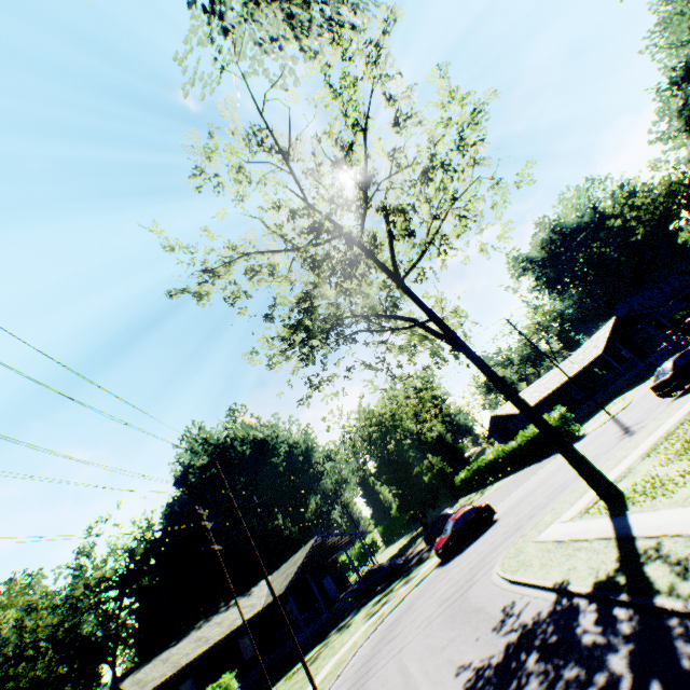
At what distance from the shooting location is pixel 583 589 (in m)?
8.28

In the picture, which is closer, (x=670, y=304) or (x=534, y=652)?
(x=534, y=652)

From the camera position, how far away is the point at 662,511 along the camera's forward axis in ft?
29.7

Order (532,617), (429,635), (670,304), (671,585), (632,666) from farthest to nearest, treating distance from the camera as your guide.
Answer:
(670,304)
(429,635)
(532,617)
(671,585)
(632,666)

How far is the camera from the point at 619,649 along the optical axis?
607 centimetres

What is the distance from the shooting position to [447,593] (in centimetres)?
1561

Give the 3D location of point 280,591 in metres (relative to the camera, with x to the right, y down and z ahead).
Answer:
(-5.47, 21.01, 29.42)

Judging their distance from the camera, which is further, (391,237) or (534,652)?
(391,237)

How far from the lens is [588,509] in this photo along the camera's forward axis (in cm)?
1309

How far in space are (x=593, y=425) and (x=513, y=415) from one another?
13.0 m

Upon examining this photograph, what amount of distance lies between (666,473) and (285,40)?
1857 cm

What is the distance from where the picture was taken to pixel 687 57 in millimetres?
20531

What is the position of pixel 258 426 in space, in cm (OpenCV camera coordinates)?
(-1429, 1340, 5681)

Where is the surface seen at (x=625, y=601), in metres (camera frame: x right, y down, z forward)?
(5.64, 5.14, 6.93)

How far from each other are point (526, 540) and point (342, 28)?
2118cm

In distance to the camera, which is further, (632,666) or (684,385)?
(684,385)

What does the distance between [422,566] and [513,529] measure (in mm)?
10614

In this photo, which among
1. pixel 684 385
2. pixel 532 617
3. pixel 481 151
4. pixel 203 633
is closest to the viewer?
pixel 532 617

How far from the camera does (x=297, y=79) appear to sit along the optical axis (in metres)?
14.7

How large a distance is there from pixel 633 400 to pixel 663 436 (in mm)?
16994

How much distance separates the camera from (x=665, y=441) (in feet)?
46.3

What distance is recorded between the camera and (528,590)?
34.6 feet

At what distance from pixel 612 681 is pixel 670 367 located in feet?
66.4
